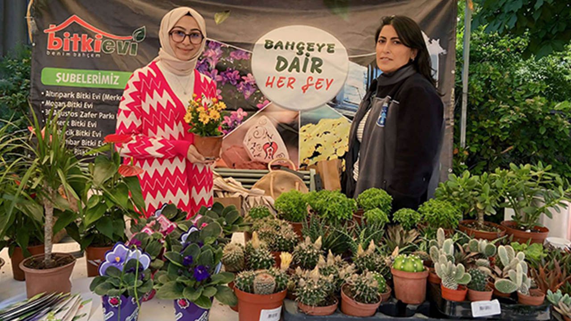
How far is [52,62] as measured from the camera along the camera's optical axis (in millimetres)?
3154

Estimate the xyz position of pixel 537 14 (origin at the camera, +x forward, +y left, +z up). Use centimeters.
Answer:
(244, -158, 92)

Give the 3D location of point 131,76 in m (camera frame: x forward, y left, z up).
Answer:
(2.02, 0.80, 0.43)

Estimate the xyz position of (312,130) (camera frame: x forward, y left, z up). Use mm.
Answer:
(3301, -225, 255)

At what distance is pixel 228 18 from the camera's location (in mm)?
3258

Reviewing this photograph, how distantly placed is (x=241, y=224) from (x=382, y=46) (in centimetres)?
216

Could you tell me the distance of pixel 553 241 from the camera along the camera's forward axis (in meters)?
1.84

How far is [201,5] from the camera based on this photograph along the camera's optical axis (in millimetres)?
3238

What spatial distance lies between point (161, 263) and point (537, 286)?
3.93ft

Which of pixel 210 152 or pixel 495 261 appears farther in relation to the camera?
pixel 210 152

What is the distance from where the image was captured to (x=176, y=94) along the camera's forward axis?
205cm

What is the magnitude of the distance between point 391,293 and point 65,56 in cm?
314

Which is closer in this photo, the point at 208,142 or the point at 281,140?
the point at 208,142

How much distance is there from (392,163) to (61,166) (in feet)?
7.69

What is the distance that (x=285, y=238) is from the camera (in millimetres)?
1417

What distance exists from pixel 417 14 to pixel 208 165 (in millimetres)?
2210

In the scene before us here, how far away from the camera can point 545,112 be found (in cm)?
378

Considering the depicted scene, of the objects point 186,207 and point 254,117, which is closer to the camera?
point 186,207

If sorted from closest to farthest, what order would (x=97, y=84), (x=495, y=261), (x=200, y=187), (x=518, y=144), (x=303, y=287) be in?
(x=303, y=287) → (x=495, y=261) → (x=200, y=187) → (x=97, y=84) → (x=518, y=144)

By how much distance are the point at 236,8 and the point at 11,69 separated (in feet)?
7.28

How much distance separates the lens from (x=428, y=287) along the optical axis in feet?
4.03

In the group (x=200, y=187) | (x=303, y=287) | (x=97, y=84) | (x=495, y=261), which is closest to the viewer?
(x=303, y=287)

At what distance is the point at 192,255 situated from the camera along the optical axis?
3.70 feet
